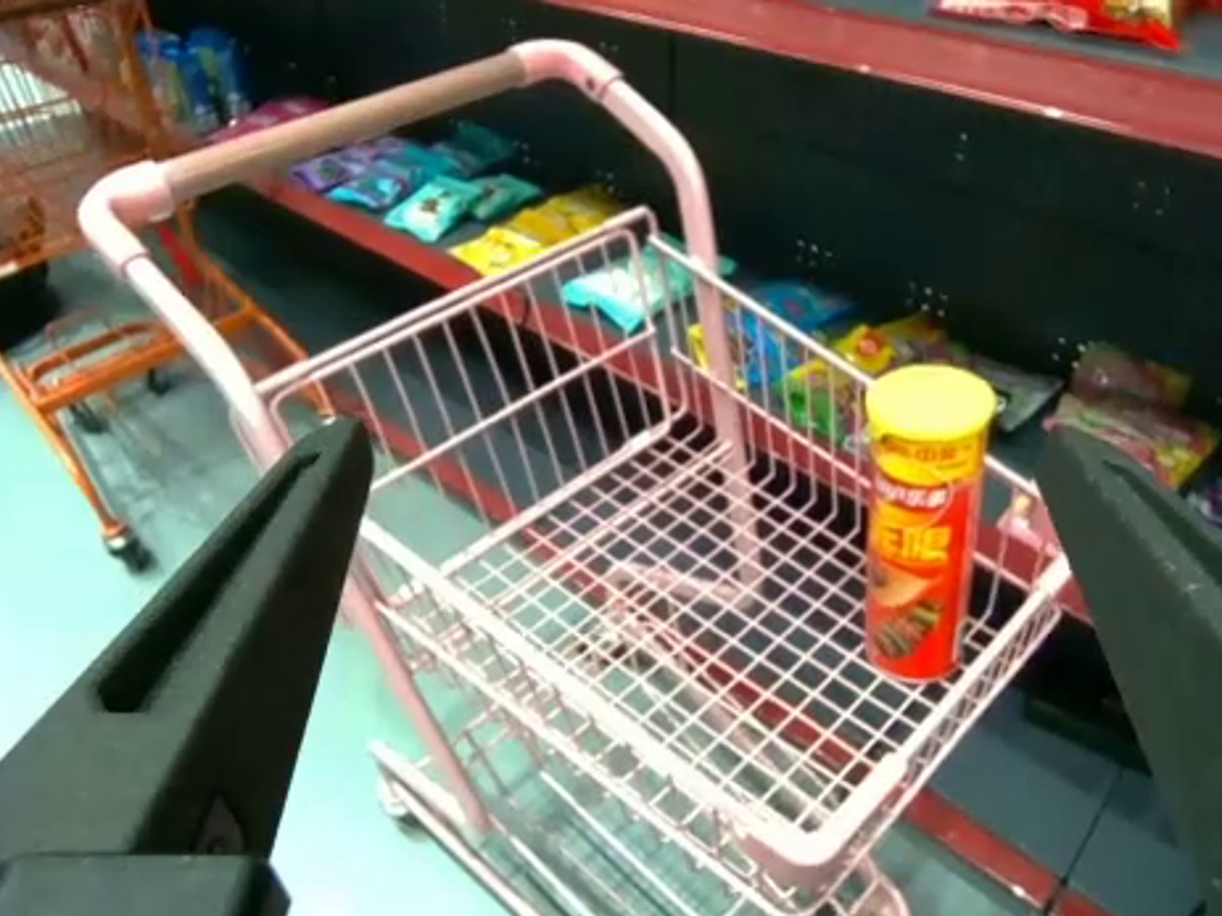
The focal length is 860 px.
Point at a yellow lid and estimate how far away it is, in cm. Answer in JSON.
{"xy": [932, 402], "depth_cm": 47.0}
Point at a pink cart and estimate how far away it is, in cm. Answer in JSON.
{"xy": [331, 128], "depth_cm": 60.4}
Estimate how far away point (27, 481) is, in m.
1.652
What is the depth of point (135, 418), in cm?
179.0
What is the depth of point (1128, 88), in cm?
54.0
